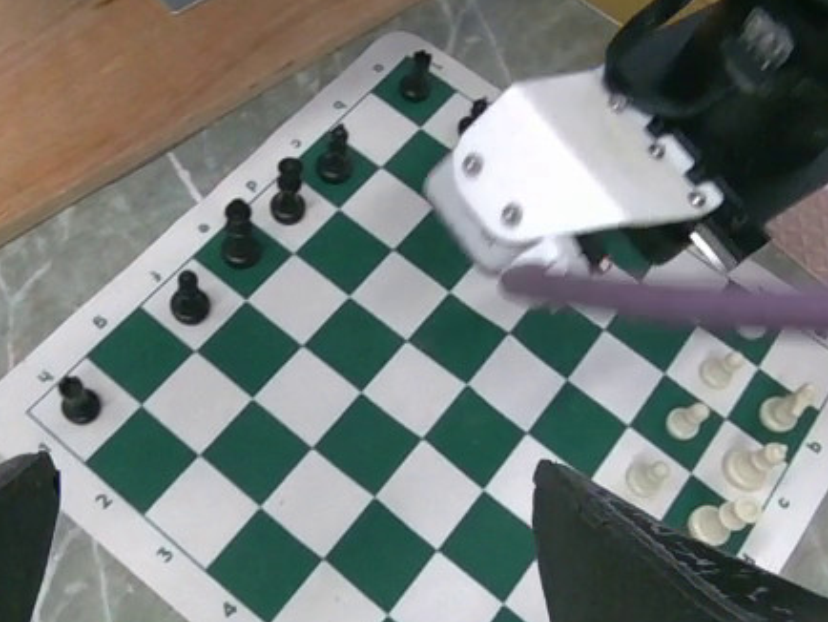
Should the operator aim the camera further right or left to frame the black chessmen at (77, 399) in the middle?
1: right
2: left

2: left

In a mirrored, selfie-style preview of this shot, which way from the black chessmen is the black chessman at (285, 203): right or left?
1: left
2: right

1: left

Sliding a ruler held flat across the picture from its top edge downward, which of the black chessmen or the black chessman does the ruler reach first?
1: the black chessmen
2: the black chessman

2: the black chessman

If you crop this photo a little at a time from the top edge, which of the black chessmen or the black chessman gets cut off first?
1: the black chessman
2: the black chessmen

1: the black chessman

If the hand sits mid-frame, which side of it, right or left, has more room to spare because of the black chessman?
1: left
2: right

2: right

